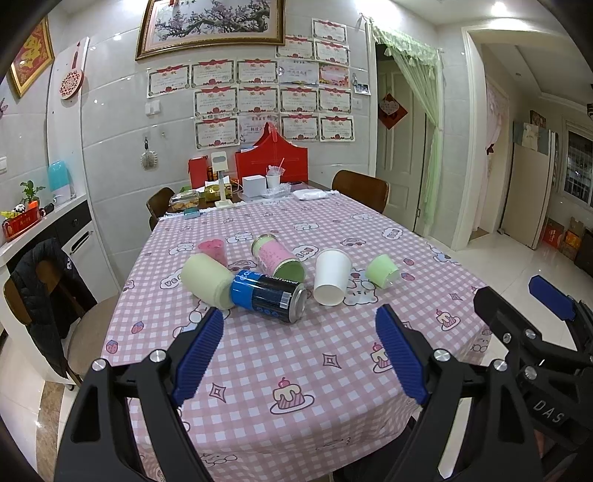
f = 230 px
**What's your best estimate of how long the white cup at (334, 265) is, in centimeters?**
~10.7 centimeters

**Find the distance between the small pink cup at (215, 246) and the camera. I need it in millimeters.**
~453 millimeters

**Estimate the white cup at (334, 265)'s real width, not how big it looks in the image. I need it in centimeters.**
~5.9 centimeters

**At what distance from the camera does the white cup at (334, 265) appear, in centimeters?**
~40.2 centimeters

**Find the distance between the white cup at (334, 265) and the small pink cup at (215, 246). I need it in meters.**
~0.245 meters

